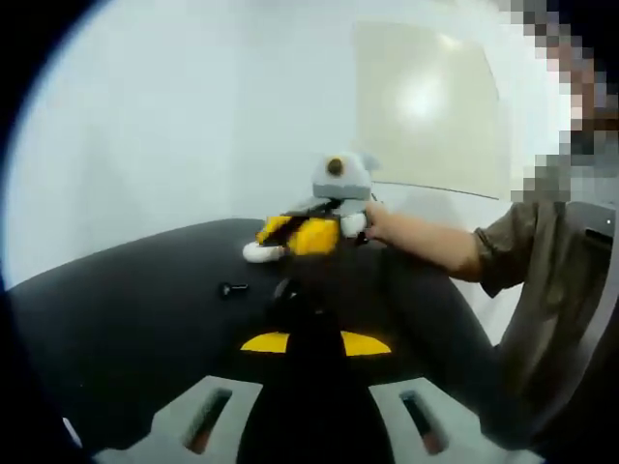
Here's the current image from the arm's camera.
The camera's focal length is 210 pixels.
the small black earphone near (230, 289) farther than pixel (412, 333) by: 5.9cm
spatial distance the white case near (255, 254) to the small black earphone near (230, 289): 9.0cm
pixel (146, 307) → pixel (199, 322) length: 7.1cm
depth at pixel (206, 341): 12.2cm
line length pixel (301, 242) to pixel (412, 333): 12.1cm
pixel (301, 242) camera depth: 17.2cm
